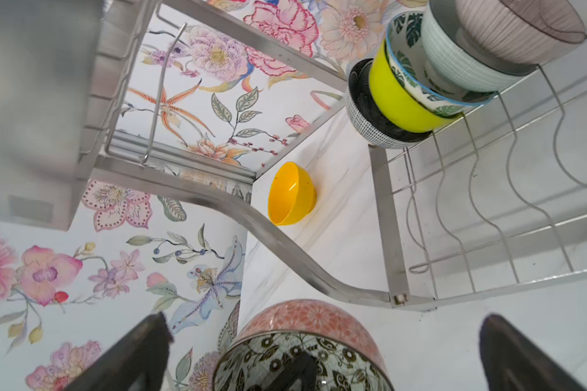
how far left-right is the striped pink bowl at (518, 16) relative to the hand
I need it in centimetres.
right: 14.4
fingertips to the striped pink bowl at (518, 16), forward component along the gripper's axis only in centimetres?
18.0
